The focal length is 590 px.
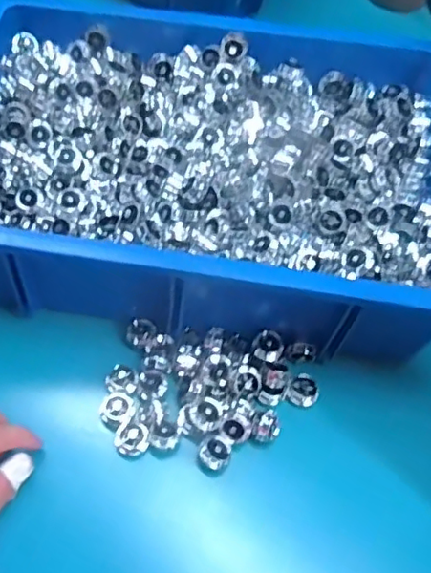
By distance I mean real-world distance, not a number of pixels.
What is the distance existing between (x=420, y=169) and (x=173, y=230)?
235mm

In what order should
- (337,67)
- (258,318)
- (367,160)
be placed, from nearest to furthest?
(258,318) → (367,160) → (337,67)

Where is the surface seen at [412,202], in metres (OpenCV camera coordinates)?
(0.165, -0.070, 0.522)

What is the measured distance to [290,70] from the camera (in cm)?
59.9

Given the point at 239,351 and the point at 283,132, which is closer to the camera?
the point at 239,351

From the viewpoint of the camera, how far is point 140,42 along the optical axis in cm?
61.0

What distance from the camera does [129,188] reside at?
532 millimetres

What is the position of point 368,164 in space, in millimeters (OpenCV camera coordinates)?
(136, -109, 551)

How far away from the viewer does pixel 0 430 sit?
1.323ft

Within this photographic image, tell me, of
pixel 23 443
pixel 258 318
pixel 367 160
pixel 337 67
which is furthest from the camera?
pixel 337 67

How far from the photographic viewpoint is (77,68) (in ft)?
1.90

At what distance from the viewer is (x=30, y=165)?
0.54m

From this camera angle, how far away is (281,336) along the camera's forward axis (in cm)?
49.0

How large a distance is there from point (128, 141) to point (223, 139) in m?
0.10

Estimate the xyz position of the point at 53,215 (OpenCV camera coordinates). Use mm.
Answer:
(-148, -65, 528)

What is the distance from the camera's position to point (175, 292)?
0.48m

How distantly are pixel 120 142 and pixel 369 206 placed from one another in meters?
0.24

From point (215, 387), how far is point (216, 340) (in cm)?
4.1

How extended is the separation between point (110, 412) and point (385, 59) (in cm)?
43.4

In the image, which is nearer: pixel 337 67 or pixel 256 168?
pixel 256 168

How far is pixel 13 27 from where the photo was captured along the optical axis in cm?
59.3

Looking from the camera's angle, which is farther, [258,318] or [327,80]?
[327,80]
